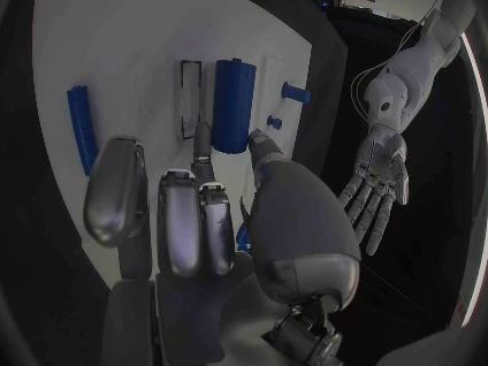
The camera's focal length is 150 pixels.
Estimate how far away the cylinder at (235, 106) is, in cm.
12.2
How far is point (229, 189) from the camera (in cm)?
22.2
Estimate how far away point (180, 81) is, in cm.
12.0
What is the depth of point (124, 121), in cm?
10.0
